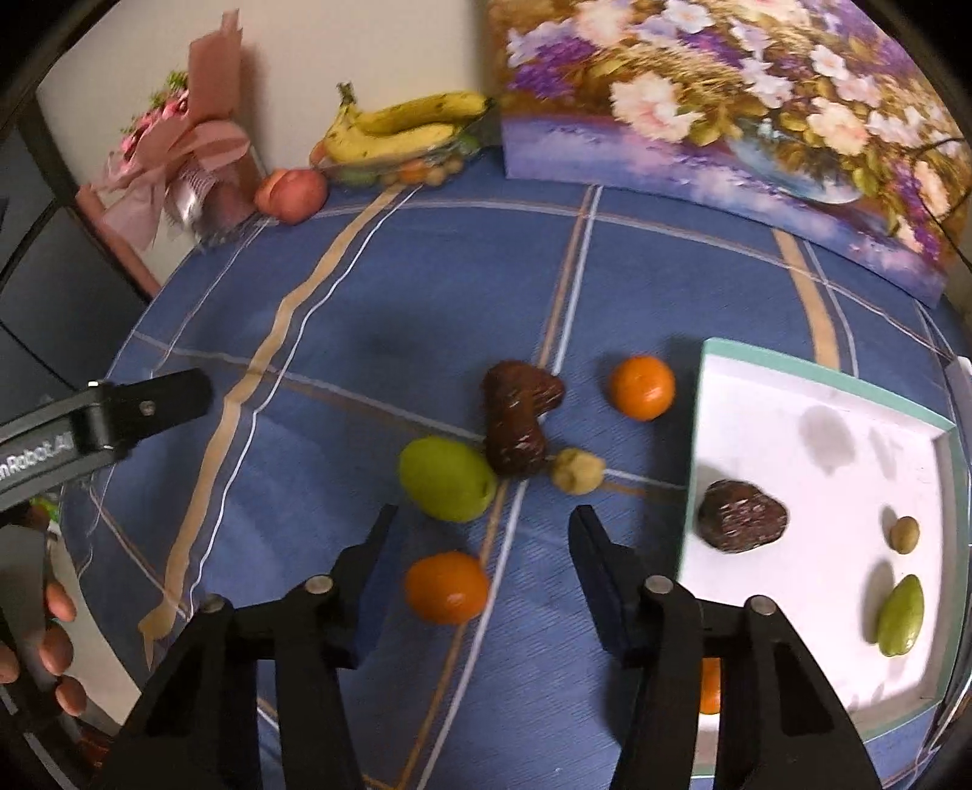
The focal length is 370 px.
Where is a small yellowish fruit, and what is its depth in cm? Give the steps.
Position in the image: (578, 471)
Edges: (551, 463), (603, 481)
Size in the image = √((603 - 551)² + (481 - 463)²) = 55 px
Real size ≈ 2.8 cm
Depth = focal length × real size / size in the image = 370 × 2.8 / 55 = 18.8 cm
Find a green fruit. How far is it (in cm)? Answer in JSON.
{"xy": [447, 480], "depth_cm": 17.0}
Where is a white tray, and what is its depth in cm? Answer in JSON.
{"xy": [790, 368], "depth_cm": 17.2}
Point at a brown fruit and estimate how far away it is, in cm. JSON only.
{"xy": [743, 515], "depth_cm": 13.6}
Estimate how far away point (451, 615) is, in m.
0.146
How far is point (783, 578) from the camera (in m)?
0.140
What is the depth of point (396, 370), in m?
0.241
